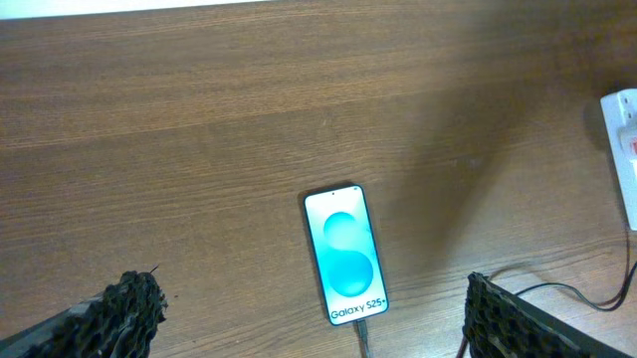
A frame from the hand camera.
Relative to the camera, the phone at (339,223) sits at a depth of 39.0 centimeters.
In the photo, the phone at (339,223) is found to the right of the gripper.
